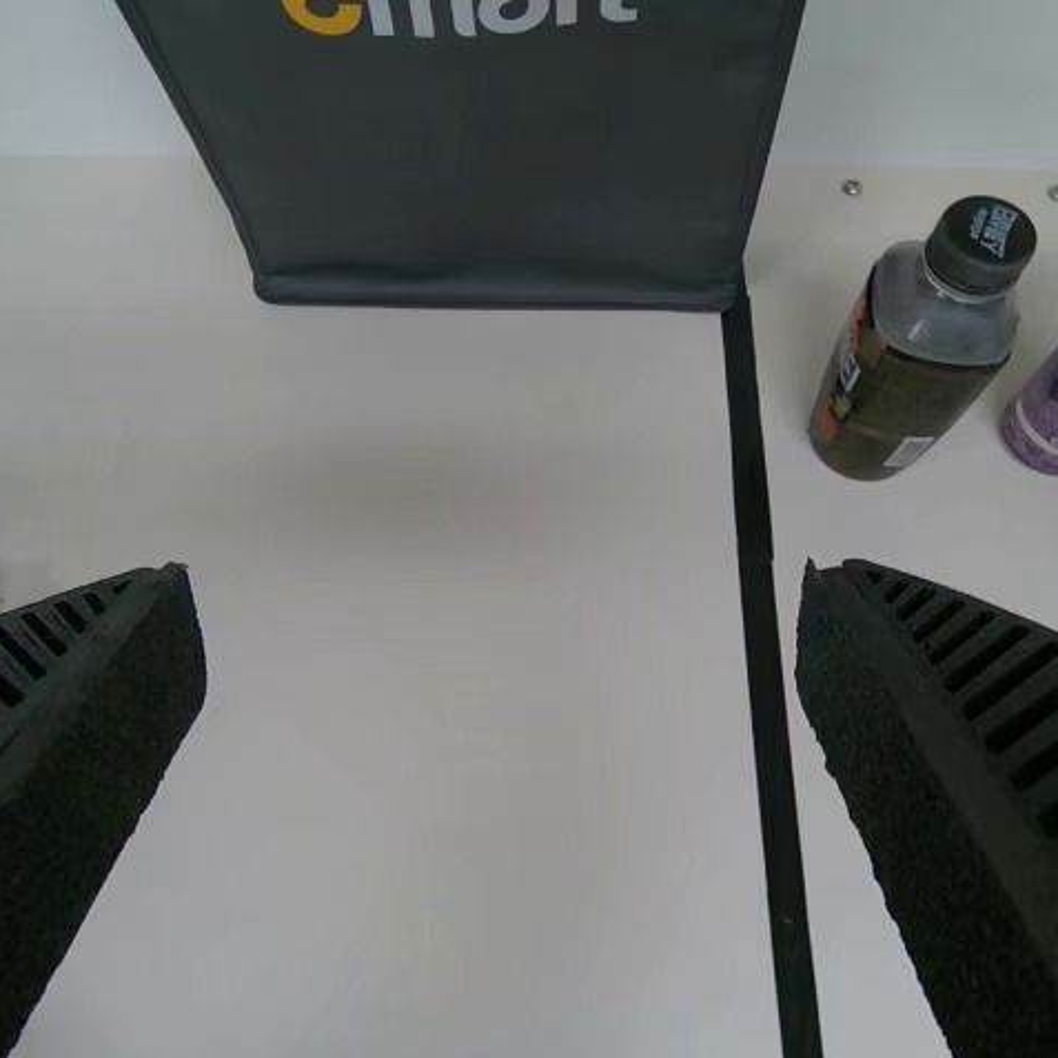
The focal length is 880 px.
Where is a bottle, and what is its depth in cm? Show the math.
Pixel: (928, 338)
Endpoints: (857, 304), (994, 373)
Apparent span = √((994 - 857)² + (373 - 304)²) = 153 px
True span ≈ 6.8 cm
Distance from the camera = focal length × true span / apparent span = 880 × 6.8 / 153 = 39.1 cm
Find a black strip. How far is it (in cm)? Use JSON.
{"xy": [795, 981], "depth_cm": 38.8}
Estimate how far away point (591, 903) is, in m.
0.400
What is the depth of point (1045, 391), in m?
0.465
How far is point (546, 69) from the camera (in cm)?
39.3
